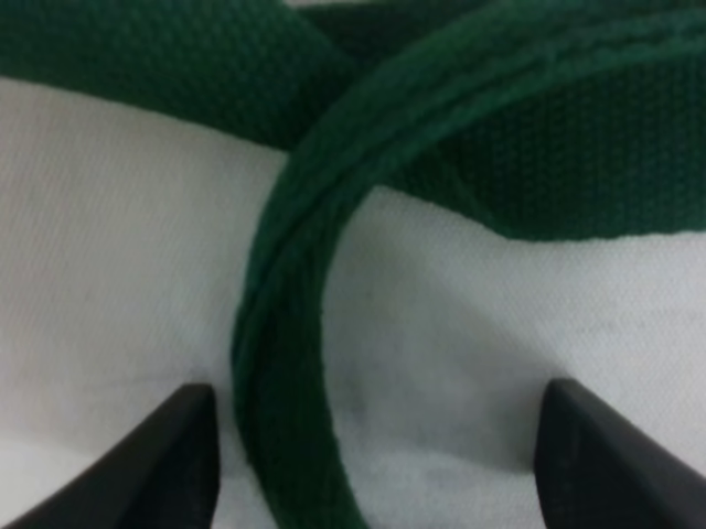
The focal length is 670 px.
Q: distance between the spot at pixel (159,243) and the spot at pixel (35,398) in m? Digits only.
0.038
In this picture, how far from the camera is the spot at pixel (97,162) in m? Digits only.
0.113
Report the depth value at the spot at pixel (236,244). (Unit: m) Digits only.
0.115
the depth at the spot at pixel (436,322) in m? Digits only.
0.118
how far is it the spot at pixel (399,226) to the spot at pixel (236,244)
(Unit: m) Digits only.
0.028
